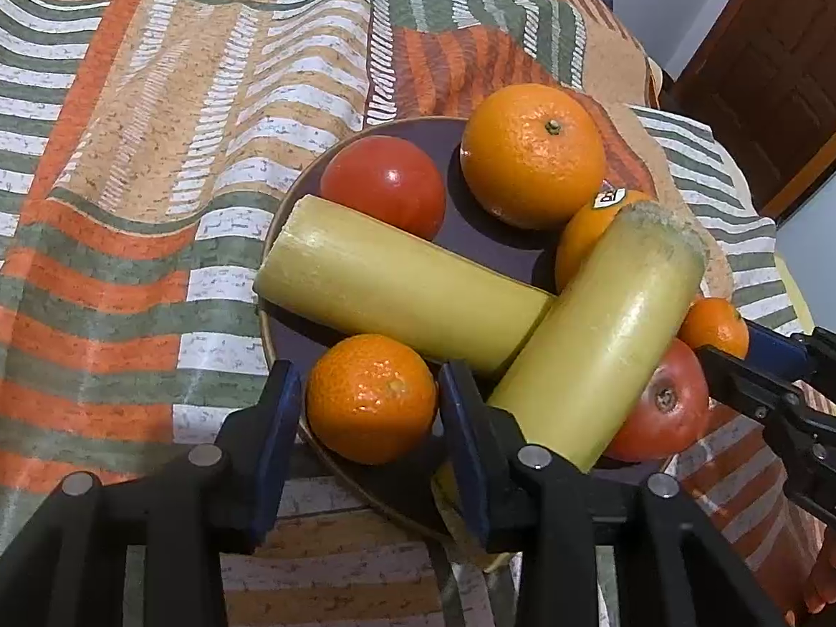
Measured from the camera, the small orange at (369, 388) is 4 inches away.
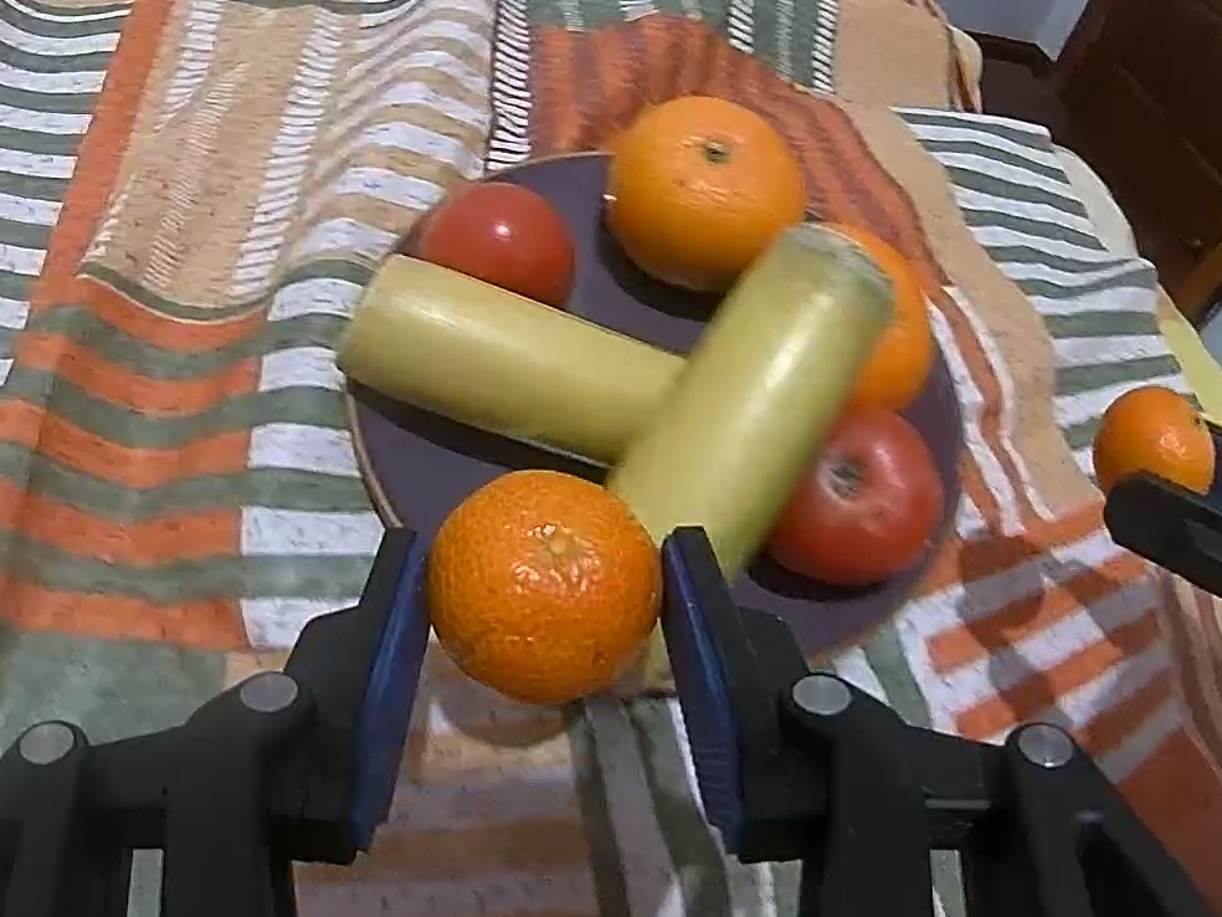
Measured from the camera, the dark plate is 8 inches away.
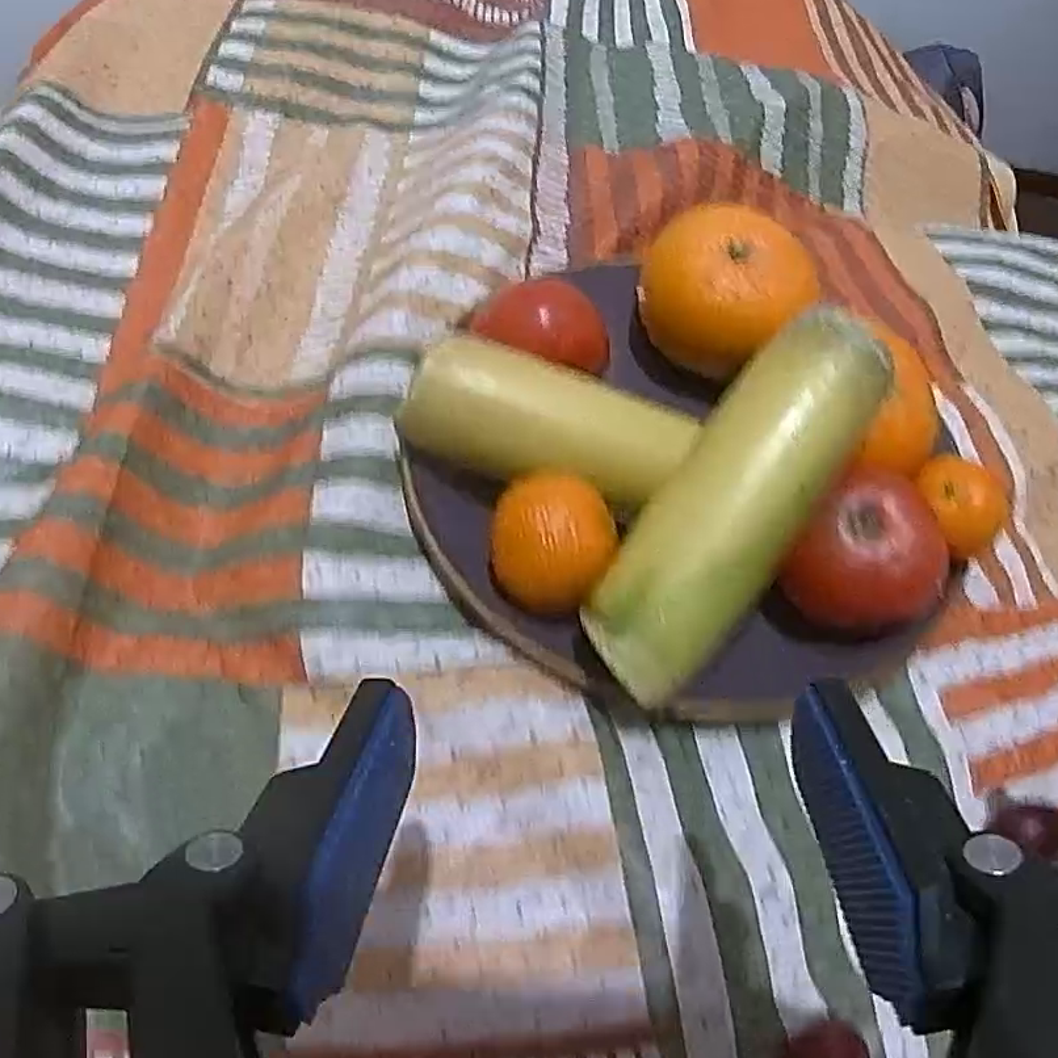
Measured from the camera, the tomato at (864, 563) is 8 inches away.
